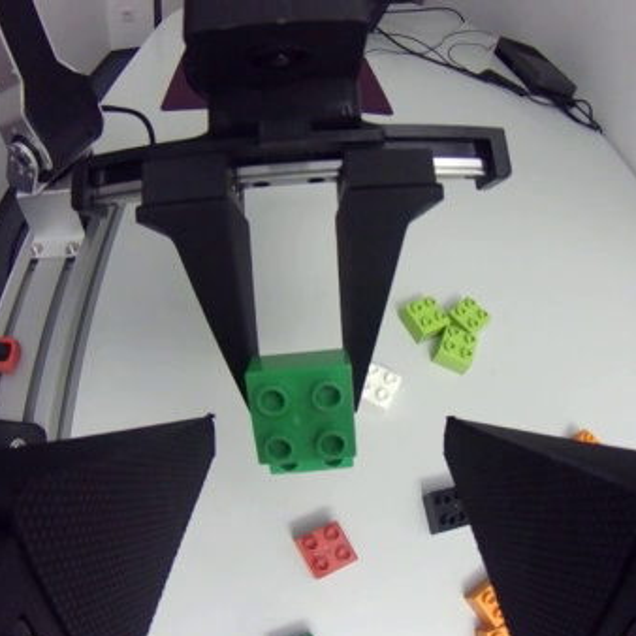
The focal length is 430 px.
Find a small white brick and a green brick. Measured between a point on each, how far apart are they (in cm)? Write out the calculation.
Small white brick: pixel (382, 382), depth ≈ 32.5 cm
Green brick: pixel (300, 384), depth ≈ 12.5 cm
Difference across the image ≈ 5.6 cm
Depth difference = 32.5 - 12.5 = 20.0 cm
Straight-line distance = √(difference across the image² + depth difference²) = √(5.6² + 20.0²) = 20.8 cm
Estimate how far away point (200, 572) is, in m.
0.243
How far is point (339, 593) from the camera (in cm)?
25.0
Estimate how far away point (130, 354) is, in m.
0.324
